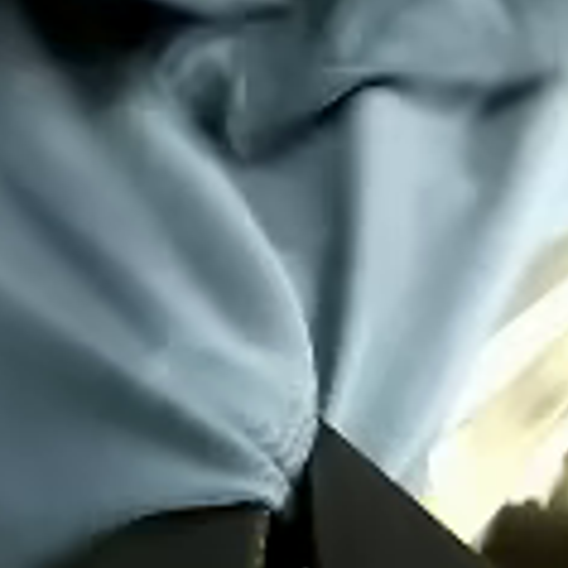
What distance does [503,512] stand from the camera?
765 mm

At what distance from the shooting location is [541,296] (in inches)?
33.20

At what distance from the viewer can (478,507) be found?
2.518ft

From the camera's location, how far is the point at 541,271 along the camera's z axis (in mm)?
840

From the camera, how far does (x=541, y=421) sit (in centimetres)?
86.6

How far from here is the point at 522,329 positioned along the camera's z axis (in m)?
0.818

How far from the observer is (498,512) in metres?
0.766
